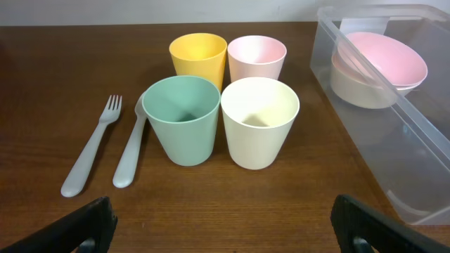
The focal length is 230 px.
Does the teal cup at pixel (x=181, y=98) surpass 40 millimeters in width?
yes
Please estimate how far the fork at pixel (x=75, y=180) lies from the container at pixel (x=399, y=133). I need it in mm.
334
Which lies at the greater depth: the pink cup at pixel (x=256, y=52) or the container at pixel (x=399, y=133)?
pink cup
